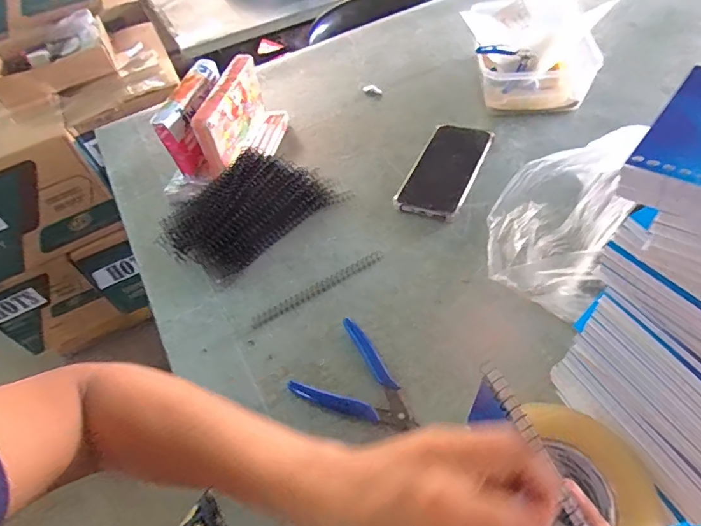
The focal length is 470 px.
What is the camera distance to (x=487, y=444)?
0.710 ft

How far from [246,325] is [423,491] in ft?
1.10

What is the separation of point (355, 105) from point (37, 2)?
1.69m

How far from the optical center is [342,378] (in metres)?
0.45

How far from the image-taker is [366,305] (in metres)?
0.48

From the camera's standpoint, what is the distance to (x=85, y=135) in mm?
1210

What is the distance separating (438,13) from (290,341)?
2.524 ft

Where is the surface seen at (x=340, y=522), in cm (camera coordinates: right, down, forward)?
(-0.4, 11.7, 21.1)

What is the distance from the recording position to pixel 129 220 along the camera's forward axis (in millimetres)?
681

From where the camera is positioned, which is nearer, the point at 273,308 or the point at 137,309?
the point at 273,308

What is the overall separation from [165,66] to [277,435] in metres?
1.25

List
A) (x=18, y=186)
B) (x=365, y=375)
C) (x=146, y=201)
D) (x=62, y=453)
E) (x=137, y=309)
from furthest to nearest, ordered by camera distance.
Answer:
(x=137, y=309) > (x=18, y=186) > (x=146, y=201) > (x=365, y=375) > (x=62, y=453)

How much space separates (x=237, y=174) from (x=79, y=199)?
0.91 metres

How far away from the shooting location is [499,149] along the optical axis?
621 millimetres

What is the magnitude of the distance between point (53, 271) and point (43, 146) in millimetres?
384

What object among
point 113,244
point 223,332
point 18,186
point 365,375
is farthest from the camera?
point 113,244

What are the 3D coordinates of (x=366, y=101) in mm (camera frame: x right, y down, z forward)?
(27, -266, 768)

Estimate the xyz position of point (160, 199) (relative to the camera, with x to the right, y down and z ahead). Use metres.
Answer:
(-0.267, -0.089, 0.672)

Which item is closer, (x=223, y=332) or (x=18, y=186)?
(x=223, y=332)

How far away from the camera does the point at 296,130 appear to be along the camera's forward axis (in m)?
0.74

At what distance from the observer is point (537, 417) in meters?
0.33

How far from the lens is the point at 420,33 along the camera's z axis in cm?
88.1

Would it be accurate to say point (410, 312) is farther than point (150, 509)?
No
